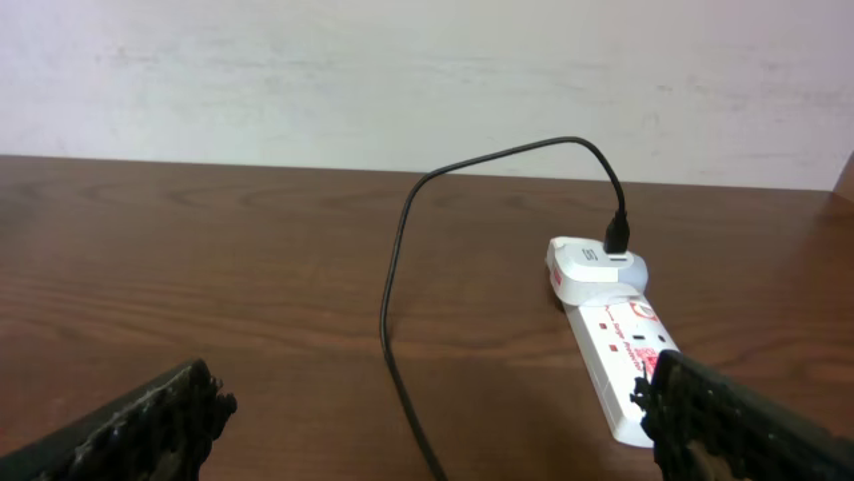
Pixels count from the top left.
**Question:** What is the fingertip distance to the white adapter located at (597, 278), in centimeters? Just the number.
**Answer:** 26.8

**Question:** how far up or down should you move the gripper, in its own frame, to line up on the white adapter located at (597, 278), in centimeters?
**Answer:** 9.3 down

